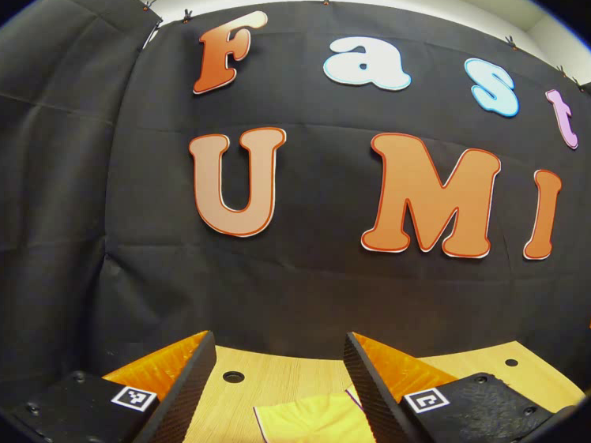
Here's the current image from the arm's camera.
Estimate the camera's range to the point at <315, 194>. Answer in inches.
roughly 23 inches
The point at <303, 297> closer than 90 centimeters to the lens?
yes
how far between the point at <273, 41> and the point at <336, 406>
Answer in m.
roughly 1.08 meters
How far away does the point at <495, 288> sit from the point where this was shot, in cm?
roughly 49 centimeters
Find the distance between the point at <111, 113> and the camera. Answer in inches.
roughly 23 inches
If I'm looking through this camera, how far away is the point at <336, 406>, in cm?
roughly 40 centimeters
